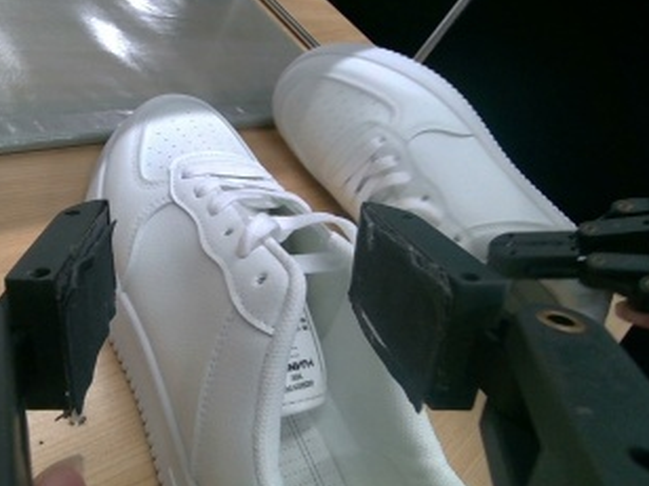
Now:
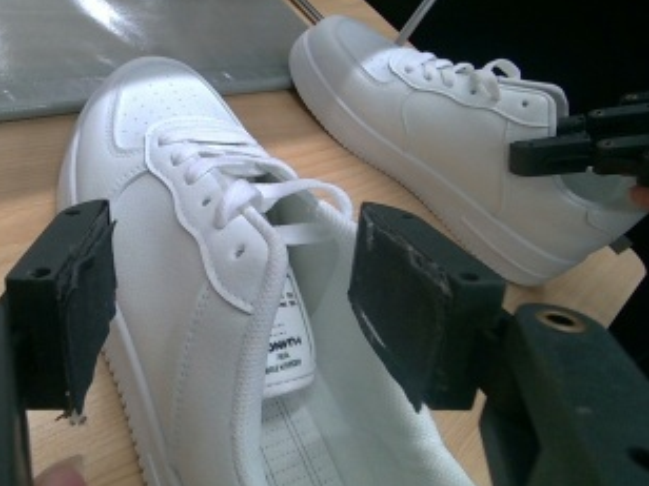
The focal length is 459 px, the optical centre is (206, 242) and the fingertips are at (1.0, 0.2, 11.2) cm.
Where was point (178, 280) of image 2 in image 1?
[203, 304]
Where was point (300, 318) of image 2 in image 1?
[312, 342]
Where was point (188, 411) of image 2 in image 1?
[212, 425]
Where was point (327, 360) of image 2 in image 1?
[337, 383]
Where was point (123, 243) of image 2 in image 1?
[147, 266]
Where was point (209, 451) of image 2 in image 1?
[232, 462]
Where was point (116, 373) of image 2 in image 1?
[138, 391]
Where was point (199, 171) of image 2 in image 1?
[221, 203]
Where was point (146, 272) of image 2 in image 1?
[172, 296]
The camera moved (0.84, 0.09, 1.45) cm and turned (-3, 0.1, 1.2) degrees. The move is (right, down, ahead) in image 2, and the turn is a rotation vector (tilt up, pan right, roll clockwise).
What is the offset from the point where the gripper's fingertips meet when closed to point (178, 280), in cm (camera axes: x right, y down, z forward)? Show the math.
In image 1: (203, 304)
Lens distortion: small
With the camera's turn undone = (203, 304) rotated by (3, -0.1, -1.2) degrees = (203, 280)
Shift in x = 203 − 178 = 25 px
Pixels from centre = 203 − 206 = -3 px
Depth = (focal length × move right − pixels from centre × move ahead) / shift = (459 × 0.84 − (-3) × 1.45) / 25 = (385.56 − (-4.35)) / 25 = 389.91 / 25 = 15.6 cm
Right of the camera = (x − centre x) × depth / focal length = (178 − 206) × 15.6 / 459 = -1.0 cm
Down from the camera = (y − centre y) × depth / focal length = (280 − 242) × 15.6 / 459 = 1.3 cm
Offset = (right, down, depth) − fingertips = (-1.0, 1.3, 15.6) − (1.0, 0.2, 11.2) = (-2.0, 1.1, 4.4) cm
Between the fingers? no
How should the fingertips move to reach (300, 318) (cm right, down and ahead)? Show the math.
In image 1: (312, 342)
Lens distortion: small
With the camera's turn undone = (312, 342) rotated by (3, -0.1, -1.2) degrees = (312, 315)
Shift in x = 312 − 300 = 12 px
Pixels from centre = 312 − 206 = 106 px
Depth = (focal length × move right − pixels from centre × move ahead) / shift = (459 × 0.84 − 106 × 1.45) / 12 = (385.56 − 153.7) / 12 = 231.86 / 12 = 19.3 cm
Right of the camera = (x − centre x) × depth / focal length = (300 − 206) × 19.3 / 459 = 4.0 cm
Down from the camera = (y − centre y) × depth / focal length = (318 − 242) × 19.3 / 459 = 3.2 cm
Offset = (right, down, depth) − fingertips = (4.0, 3.2, 19.3) − (1.0, 0.2, 11.2) = (3.0, 3.0, 8.1) cm
Between the fingers? no
